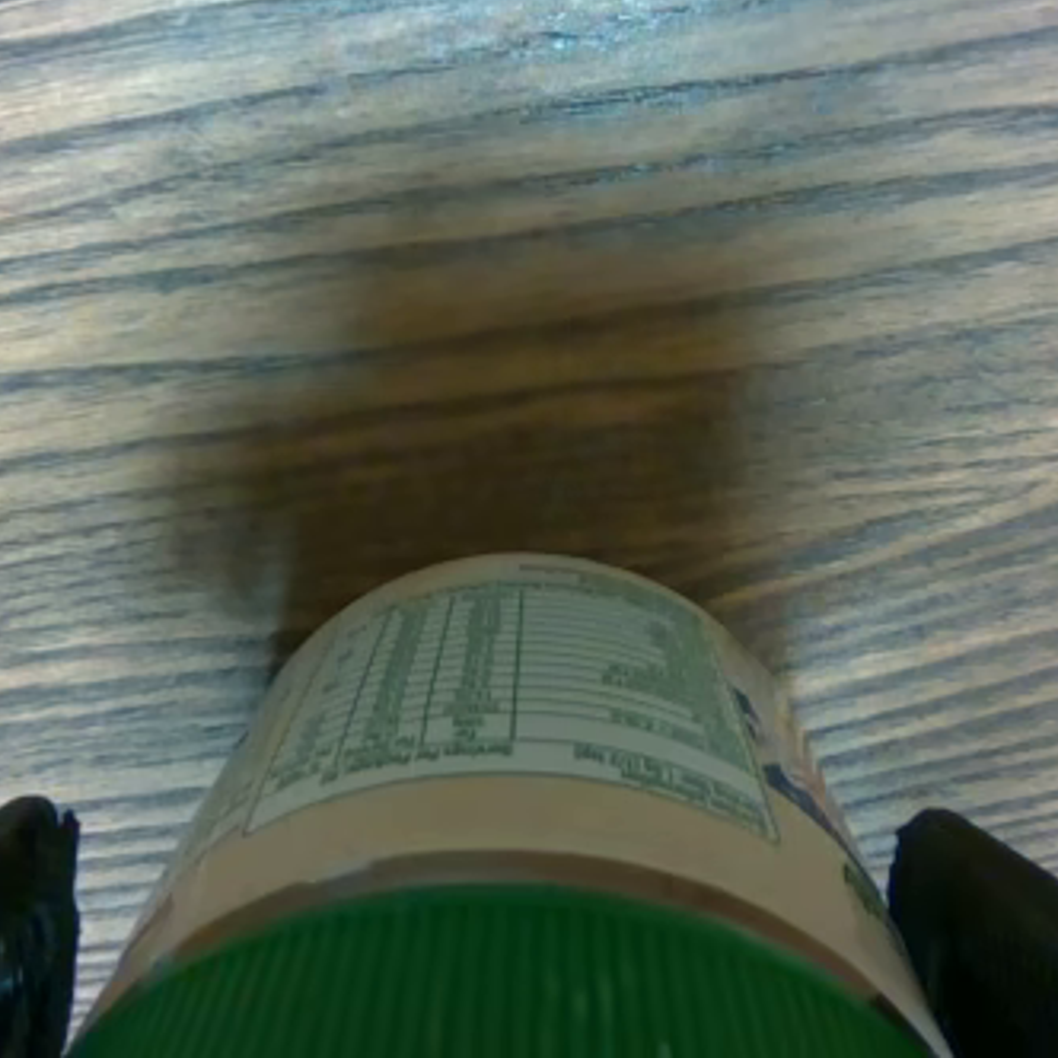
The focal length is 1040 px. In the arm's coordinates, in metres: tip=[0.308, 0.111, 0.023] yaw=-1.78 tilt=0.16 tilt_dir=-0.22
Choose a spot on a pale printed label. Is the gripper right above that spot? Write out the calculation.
Pale printed label: pixel (505, 772)
Spot straight below the gripper: (509, 699)
Gap right in the image ≈ 0.000 m
Gap up in the image ≈ 0.019 m, after correcting for the viewing angle (in raw pixels, the point is below the landing spot)
Image right, in the arm's axes = (cos(yaw), sin(yaw)) = (cos(-1.78), sin(-1.78)) = (-0.208, -0.978)
Image up, in the arm's axes = (-sin(yaw), cos(yaw)) = (0.978, -0.208)
Move = gap right × image right + gap up × image up = 0.000 × (-0.208, -0.978) + 0.019 × (0.978, -0.208) = (0.019, -0.004) m
Goal = tip + move = (0.308, 0.111) + (0.019, -0.004) = (0.327, 0.107) m
Distance to move = √(0.019² + (-0.004)²) = 0.019 m
Lined up (within 0.02 m)? 0.019 < 0.02, so yes
